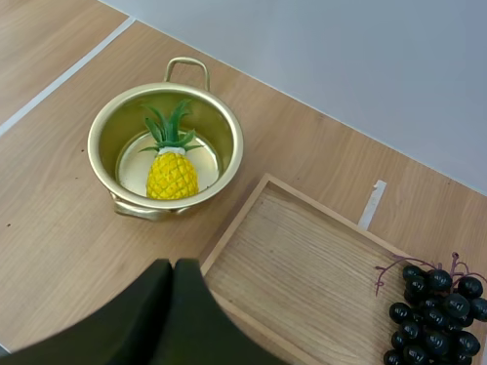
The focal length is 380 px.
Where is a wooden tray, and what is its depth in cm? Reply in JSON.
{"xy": [290, 271], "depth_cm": 40.8}
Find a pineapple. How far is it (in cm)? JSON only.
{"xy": [173, 179], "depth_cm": 39.9}
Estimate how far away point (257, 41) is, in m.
0.51
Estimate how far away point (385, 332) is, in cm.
38.4
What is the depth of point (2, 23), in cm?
57.6
